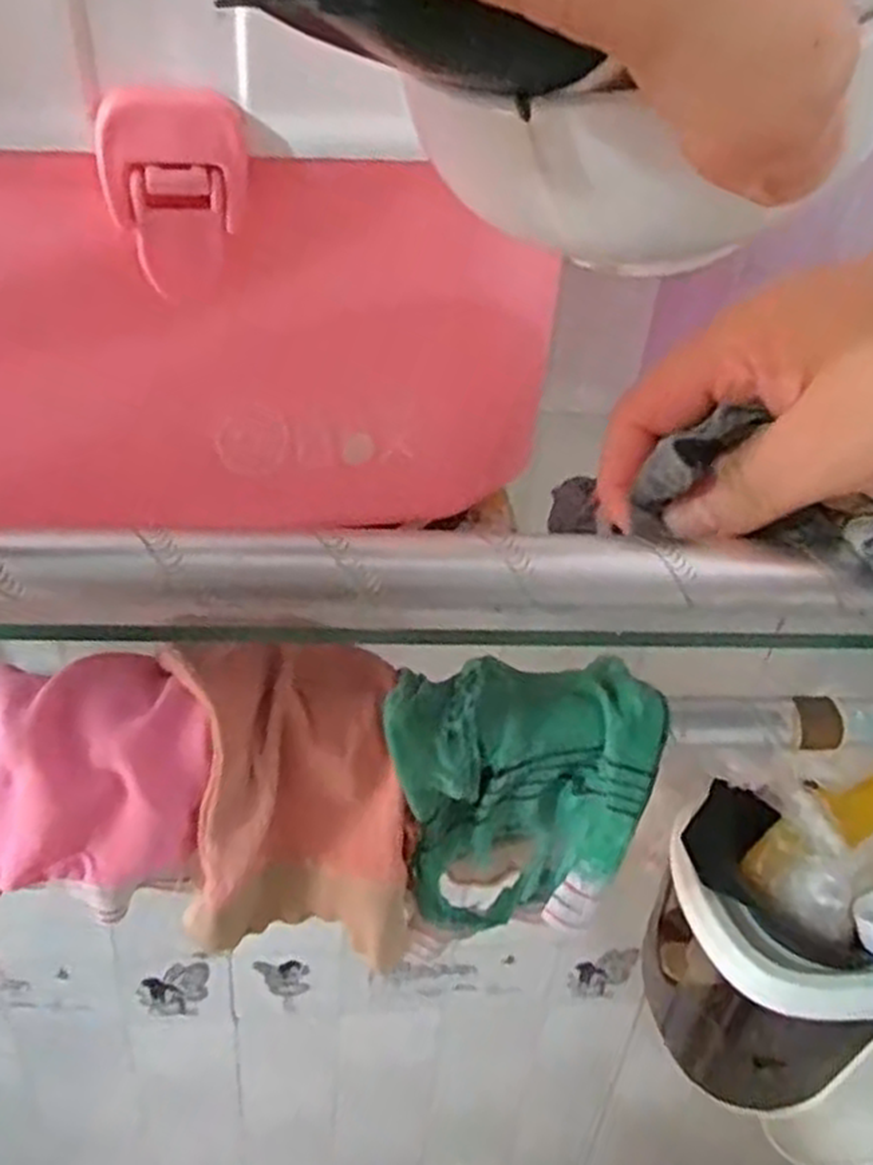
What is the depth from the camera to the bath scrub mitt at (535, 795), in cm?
33.2
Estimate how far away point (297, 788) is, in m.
0.288
